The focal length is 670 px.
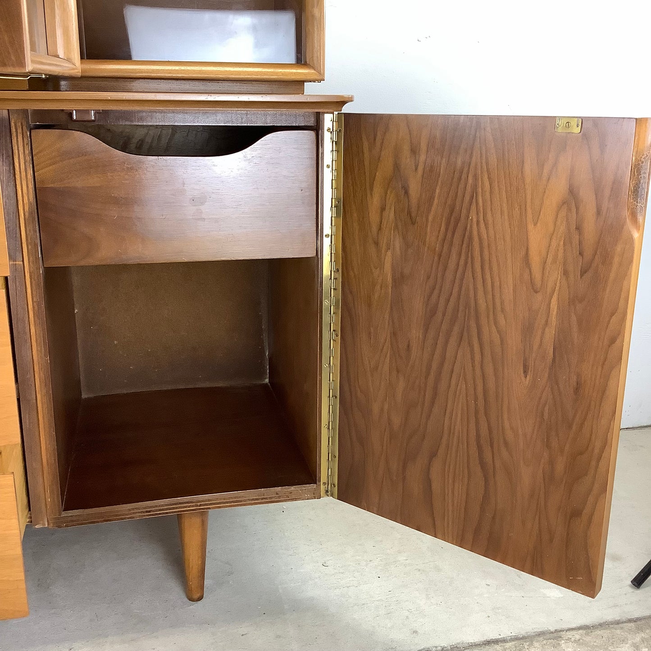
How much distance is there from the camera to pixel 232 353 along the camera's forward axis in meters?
1.50

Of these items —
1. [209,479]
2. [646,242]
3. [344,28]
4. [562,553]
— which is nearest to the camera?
[562,553]

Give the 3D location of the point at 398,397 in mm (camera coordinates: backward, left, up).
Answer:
(-945, -103, -101)

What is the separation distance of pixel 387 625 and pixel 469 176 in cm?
70

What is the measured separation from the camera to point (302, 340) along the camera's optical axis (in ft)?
3.72

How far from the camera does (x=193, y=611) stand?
1.08m

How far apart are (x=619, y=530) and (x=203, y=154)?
1100 millimetres

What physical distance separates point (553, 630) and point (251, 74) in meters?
0.94

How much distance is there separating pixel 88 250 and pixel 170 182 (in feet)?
0.44

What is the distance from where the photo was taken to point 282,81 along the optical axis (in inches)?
36.0

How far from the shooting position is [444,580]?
1.17 meters

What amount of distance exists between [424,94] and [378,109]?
11 centimetres

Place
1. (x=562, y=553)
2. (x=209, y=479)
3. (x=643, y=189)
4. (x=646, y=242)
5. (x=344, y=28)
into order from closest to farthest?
(x=643, y=189), (x=562, y=553), (x=209, y=479), (x=344, y=28), (x=646, y=242)

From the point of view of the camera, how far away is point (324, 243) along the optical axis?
37.0 inches

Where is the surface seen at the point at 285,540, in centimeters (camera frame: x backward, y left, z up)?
(-127, 8, -41)

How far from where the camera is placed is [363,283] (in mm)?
938

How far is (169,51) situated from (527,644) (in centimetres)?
100

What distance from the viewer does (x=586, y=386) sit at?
0.78 meters

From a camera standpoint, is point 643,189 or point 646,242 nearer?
point 643,189

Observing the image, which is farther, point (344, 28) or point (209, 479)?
point (344, 28)

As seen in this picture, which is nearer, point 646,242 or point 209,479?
point 209,479

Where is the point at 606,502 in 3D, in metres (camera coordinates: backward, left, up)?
(-0.80, -0.33, -0.21)

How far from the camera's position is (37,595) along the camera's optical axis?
1.11 meters
